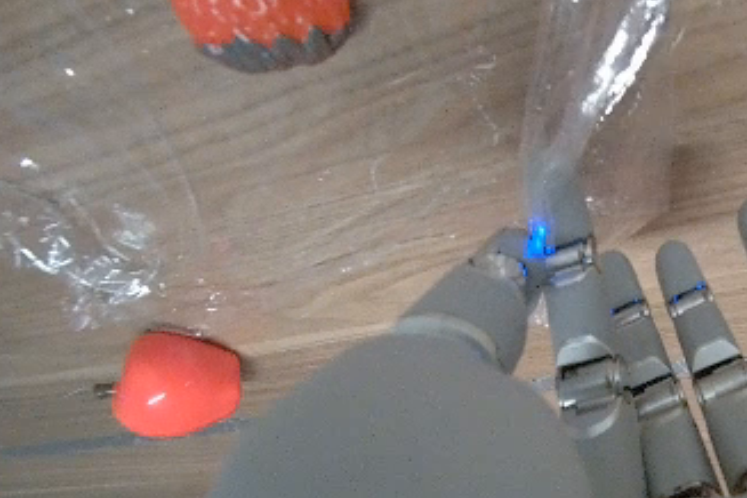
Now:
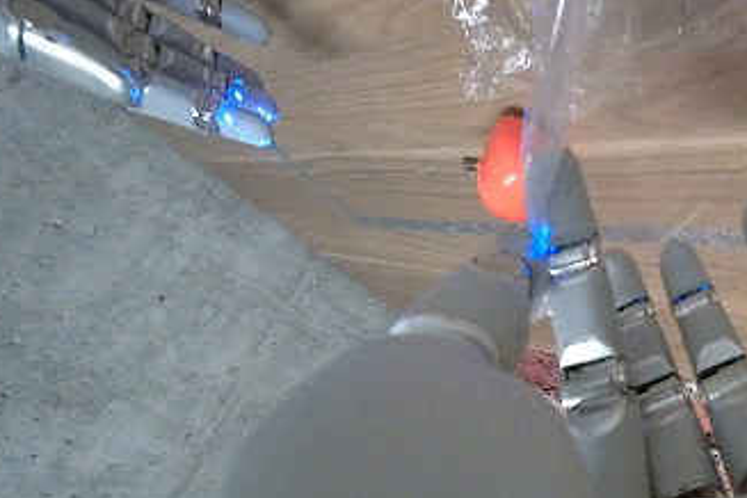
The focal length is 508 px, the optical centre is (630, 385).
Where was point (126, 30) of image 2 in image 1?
out of view
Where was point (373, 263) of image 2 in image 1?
[48, 493]
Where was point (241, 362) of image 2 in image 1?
out of view
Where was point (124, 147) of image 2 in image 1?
out of view
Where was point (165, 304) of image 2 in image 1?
out of view
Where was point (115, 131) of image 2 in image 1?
out of view
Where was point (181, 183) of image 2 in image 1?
out of view
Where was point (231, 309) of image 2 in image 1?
out of view
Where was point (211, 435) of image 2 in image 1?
out of view
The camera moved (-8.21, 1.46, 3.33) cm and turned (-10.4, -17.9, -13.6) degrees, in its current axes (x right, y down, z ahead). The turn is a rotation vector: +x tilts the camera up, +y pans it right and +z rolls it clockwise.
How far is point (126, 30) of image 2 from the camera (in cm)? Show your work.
Same point in image 1: out of view, so can't triangulate
Estimated depth ≈ 25.0 cm
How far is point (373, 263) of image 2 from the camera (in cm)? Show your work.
Same point in image 1: (48, 493)
Lens distortion: small, but non-square pixels can throw off triangulation
Estimated depth ≈ 70.3 cm
